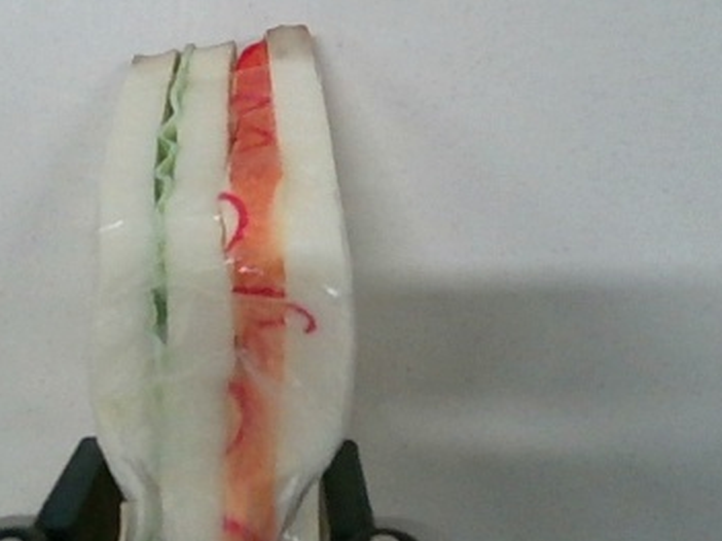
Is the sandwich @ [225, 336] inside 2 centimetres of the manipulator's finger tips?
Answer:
No
